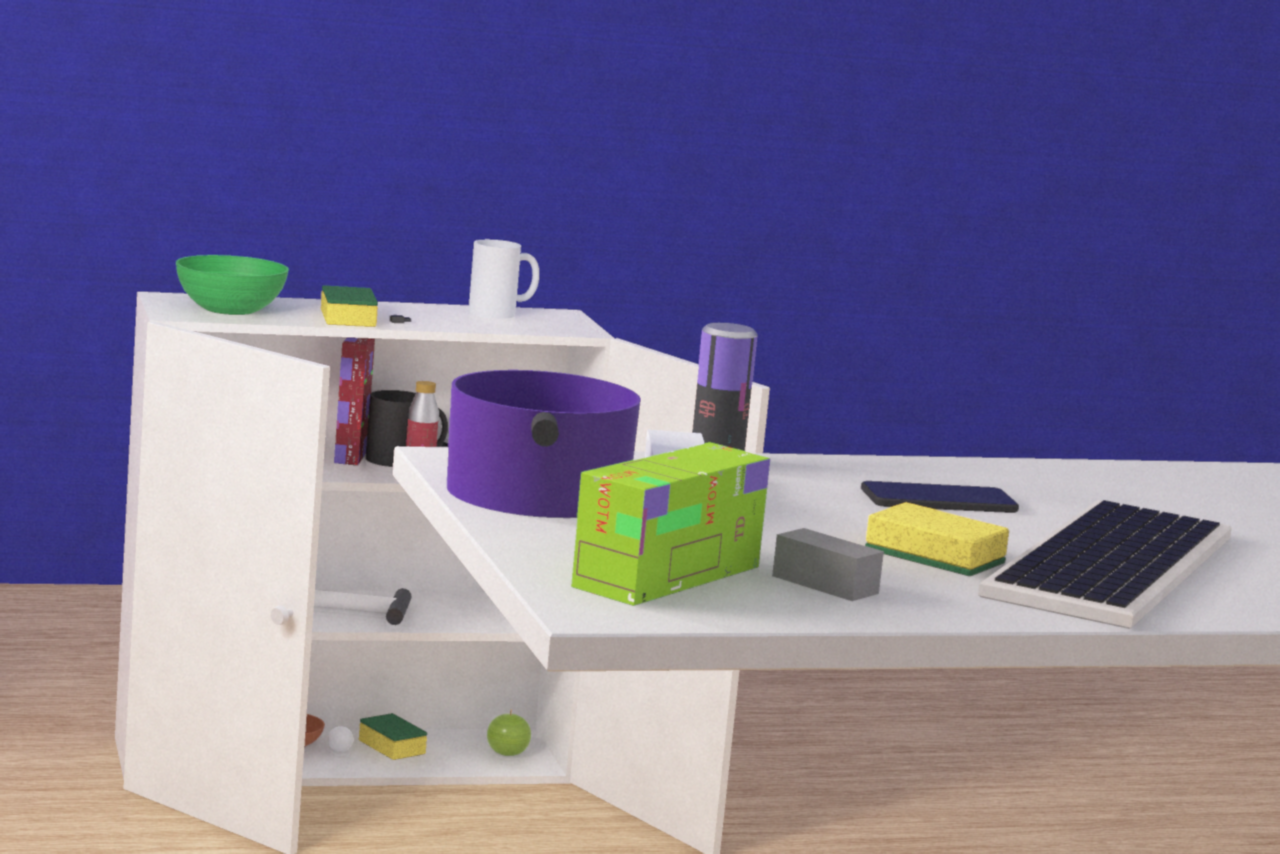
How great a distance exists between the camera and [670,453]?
7.061 ft

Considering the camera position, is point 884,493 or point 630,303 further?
point 630,303

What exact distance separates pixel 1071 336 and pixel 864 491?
287.9cm

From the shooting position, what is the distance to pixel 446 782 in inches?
158.86

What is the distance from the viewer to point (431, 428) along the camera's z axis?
12.940 ft

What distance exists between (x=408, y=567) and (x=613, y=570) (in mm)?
2133

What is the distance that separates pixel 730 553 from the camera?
2151 millimetres

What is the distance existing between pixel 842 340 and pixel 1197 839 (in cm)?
139.8

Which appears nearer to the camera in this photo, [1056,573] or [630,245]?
[1056,573]

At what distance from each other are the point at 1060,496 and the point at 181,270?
1693 mm

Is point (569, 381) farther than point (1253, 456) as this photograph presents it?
No

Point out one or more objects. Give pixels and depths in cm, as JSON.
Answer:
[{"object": "pot", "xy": [508, 451], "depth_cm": 227.3}, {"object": "can", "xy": [725, 384], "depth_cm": 249.7}]

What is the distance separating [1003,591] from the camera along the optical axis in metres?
2.156

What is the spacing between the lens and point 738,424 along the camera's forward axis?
2512mm

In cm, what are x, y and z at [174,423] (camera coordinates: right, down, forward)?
(-66.2, -0.5, 372.7)

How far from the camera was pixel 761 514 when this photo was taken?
85.74 inches

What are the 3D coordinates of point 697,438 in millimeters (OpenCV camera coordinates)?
(54, 11, 2463)

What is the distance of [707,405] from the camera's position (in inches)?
98.69
